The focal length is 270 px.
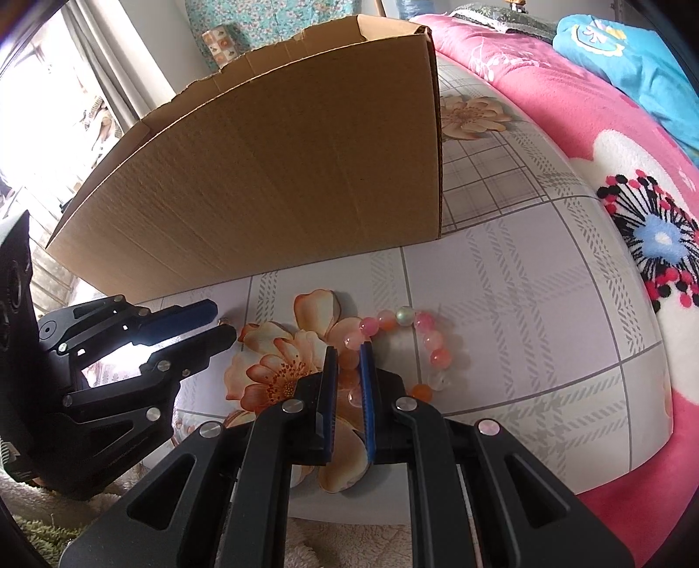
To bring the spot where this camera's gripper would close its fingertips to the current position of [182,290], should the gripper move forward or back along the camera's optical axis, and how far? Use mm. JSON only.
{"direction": "forward", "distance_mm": 55}

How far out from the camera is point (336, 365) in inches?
4.21

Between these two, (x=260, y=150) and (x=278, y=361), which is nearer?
(x=260, y=150)

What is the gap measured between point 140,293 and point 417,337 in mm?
223

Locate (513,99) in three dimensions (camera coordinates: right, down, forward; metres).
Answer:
(0.186, -0.212, 0.200)

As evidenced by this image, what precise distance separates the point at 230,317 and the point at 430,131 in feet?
0.51

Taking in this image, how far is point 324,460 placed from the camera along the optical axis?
0.07m

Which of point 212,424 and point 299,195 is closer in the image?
point 212,424

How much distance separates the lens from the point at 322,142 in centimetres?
8.9

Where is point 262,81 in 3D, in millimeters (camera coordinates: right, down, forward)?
(-27, -65, 63)

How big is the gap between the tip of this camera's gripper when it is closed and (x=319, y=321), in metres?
0.03

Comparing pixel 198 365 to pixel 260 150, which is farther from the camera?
pixel 198 365

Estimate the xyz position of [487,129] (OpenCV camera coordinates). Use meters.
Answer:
(0.113, -0.128, 0.166)

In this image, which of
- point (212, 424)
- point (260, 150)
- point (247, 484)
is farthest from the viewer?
point (260, 150)

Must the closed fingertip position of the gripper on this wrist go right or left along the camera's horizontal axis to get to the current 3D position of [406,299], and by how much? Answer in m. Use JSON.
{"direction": "right", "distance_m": 0.030}

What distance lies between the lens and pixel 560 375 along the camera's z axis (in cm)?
8.6

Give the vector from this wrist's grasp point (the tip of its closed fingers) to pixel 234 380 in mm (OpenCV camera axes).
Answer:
(-67, 17, 12)

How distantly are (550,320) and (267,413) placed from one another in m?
0.12

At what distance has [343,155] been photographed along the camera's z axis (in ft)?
0.31

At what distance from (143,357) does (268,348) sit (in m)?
0.13

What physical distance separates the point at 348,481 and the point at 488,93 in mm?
335

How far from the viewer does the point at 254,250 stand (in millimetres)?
147

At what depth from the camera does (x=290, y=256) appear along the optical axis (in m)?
0.15

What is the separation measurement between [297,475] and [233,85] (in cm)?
35.0

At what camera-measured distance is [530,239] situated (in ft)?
0.39

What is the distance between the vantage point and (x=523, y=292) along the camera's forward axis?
0.11 meters

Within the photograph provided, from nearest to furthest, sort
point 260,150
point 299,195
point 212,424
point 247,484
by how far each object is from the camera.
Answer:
point 247,484, point 212,424, point 260,150, point 299,195
